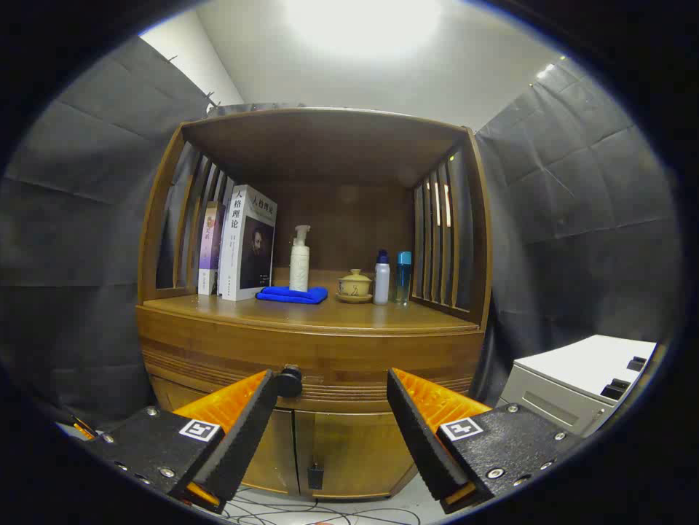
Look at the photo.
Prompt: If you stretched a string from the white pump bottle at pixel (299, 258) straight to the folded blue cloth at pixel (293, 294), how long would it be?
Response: 10.4 centimeters

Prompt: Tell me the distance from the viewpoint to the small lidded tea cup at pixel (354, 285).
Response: 52.9 centimeters

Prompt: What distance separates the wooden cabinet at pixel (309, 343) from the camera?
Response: 28.1 centimeters

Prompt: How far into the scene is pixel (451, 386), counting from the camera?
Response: 28.9 centimeters

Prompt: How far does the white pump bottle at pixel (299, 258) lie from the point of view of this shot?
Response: 54.5 centimeters

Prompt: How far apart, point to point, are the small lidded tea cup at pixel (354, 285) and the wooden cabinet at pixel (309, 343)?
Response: 26.2 centimeters

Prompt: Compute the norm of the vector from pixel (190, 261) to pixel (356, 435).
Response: 49.4 centimeters

